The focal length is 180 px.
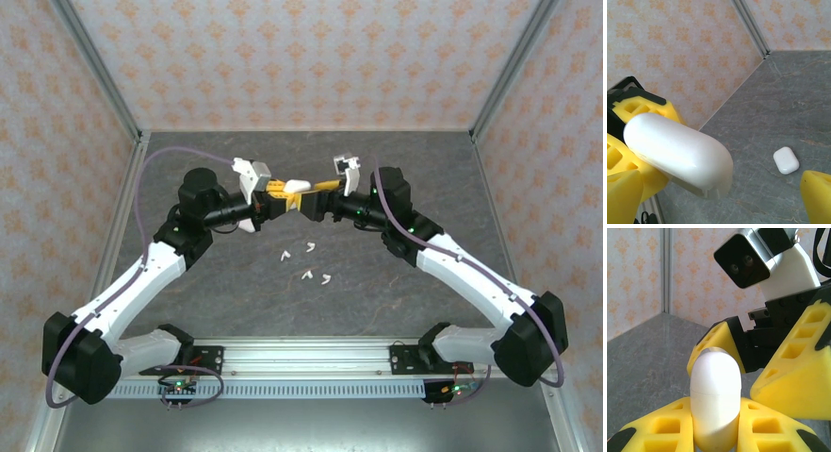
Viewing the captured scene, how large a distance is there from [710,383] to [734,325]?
12.2cm

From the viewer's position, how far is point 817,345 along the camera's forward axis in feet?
0.256

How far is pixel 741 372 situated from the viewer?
0.616 ft

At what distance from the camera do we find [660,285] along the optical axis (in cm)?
81.7

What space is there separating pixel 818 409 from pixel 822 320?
0.044 m

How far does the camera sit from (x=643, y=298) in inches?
29.22

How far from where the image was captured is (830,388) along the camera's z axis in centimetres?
7.6

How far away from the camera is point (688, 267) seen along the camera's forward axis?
2.504 ft

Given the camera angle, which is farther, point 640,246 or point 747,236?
point 640,246

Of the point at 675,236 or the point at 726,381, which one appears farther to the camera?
the point at 675,236

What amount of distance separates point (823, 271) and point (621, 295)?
64.6 cm

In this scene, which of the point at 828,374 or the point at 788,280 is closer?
the point at 828,374

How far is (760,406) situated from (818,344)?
0.117 feet

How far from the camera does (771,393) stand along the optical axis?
0.269 ft

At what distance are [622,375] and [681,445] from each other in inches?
20.38

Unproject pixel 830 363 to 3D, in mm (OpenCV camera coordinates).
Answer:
(44, 9, 74)

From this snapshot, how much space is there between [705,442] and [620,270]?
2.233ft

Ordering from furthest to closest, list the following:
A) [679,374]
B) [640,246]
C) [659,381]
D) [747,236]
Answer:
[640,246]
[679,374]
[659,381]
[747,236]

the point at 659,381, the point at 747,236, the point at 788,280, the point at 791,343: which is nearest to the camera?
the point at 791,343

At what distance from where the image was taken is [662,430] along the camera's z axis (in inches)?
2.71

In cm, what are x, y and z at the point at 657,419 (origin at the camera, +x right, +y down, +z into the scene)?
(-2.3, 3.0, 6.7)

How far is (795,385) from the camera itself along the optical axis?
0.258ft

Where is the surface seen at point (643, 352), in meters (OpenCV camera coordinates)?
(-0.248, 0.041, 0.594)
